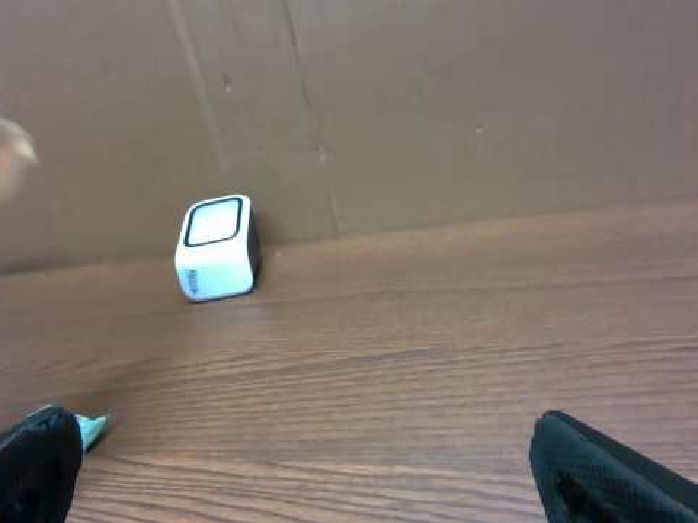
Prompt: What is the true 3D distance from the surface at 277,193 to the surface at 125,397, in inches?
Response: 13.2 in

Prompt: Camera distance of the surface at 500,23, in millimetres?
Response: 515 mm

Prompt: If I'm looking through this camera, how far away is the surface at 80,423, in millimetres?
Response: 372 mm

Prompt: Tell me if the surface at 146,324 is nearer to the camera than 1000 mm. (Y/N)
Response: Y

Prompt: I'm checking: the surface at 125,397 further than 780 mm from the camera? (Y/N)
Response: N

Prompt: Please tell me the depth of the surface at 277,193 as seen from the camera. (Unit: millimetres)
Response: 648 mm

